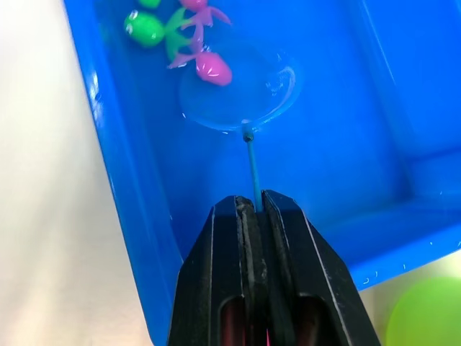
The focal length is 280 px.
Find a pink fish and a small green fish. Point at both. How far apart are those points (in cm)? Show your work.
Pink fish: at (212, 68), depth ≈ 16.6 cm
Small green fish: at (142, 27), depth ≈ 16.9 cm
Offset in the image plane ≈ 5.0 cm
Depth offset = 16.9 - 16.6 = 0.3 cm
Straight-line distance = √(offset in the image plane² + depth offset²) = √(5.0² + 0.3²) = 5.0 cm
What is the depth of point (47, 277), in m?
0.165
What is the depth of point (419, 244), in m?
0.117
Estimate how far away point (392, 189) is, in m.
0.193
